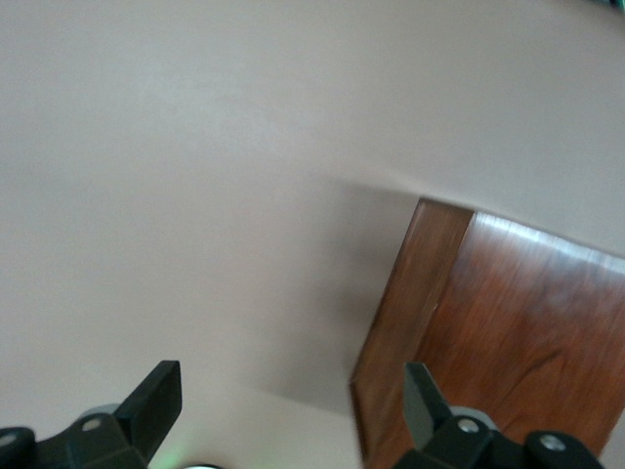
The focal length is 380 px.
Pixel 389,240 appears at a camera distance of 61.7cm.
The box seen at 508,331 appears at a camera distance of 42.0cm.
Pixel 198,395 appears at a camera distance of 66.7cm.
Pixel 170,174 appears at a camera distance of 60.0cm.
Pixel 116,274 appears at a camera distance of 62.8cm.
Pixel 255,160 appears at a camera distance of 59.6cm.
